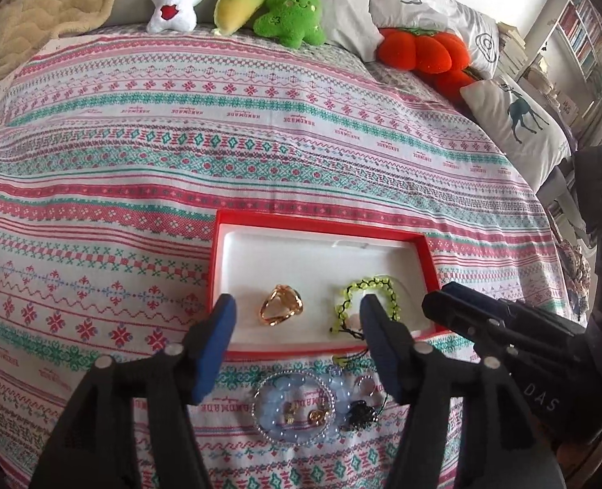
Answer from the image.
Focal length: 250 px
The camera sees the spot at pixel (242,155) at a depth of 9.2 in.
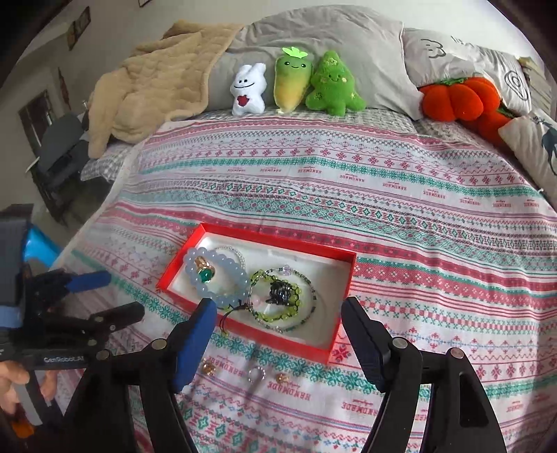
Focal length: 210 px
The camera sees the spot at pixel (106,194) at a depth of 25.9 in.
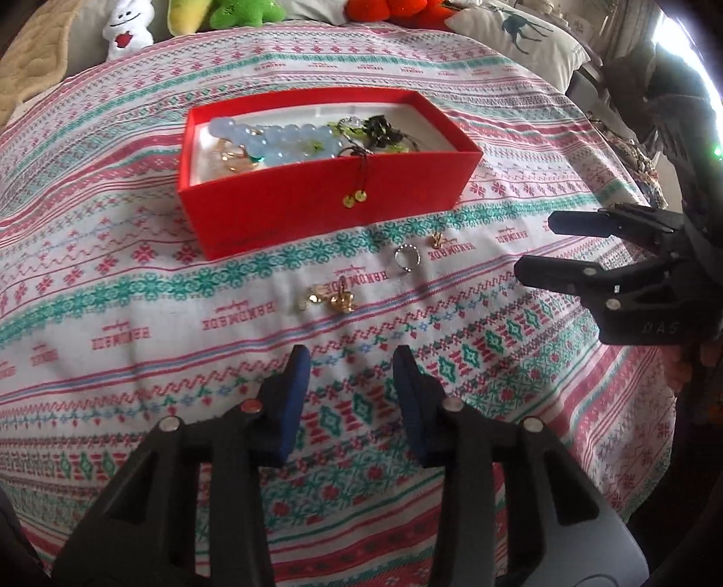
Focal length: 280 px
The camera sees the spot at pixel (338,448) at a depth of 4.2 in.
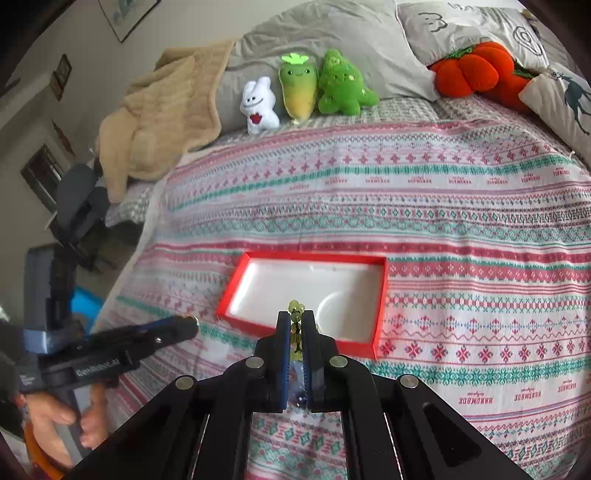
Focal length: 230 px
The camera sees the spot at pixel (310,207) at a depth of 13.8 in.
